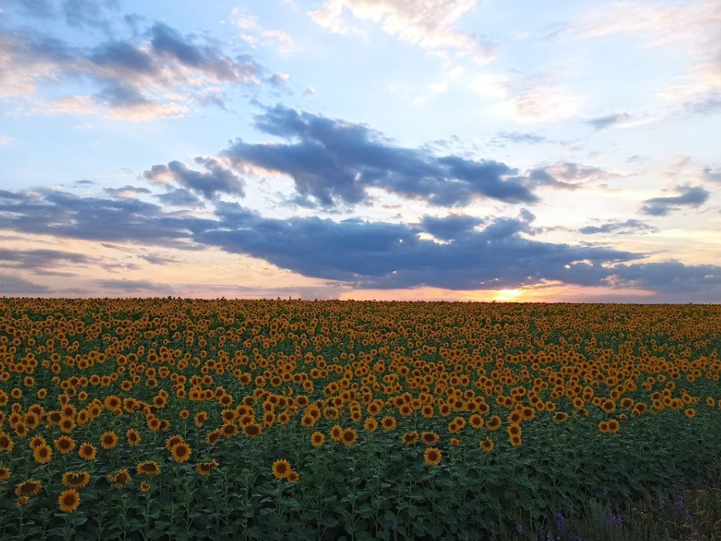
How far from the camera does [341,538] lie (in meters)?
7.53

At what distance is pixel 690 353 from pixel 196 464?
58.1ft

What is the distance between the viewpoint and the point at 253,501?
7561 millimetres

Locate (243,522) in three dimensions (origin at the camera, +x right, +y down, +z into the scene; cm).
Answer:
(-129, 278, 697)

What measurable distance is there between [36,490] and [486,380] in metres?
8.72

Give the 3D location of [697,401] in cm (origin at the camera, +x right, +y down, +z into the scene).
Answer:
(661, 258, 1305)

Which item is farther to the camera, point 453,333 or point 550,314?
point 550,314

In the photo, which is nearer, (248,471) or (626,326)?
(248,471)

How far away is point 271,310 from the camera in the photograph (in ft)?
97.7

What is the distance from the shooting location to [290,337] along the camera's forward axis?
72.8 ft

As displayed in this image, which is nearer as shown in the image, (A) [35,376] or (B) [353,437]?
(B) [353,437]

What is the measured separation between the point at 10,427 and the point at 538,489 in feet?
28.1

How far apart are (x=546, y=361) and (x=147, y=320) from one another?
15.3m

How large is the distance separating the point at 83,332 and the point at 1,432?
45.0ft

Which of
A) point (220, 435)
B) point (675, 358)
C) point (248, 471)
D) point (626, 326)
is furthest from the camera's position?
point (626, 326)

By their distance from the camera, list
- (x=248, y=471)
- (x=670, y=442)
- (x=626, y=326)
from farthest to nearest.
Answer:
1. (x=626, y=326)
2. (x=670, y=442)
3. (x=248, y=471)

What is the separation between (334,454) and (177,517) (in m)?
2.28

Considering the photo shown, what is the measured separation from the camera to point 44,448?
23.9ft

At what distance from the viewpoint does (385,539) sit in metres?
7.62

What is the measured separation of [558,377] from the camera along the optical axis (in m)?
13.8

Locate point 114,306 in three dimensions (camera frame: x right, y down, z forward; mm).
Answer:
(-11543, 1705, 29250)

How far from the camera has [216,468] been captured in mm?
7785

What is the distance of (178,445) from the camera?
741cm
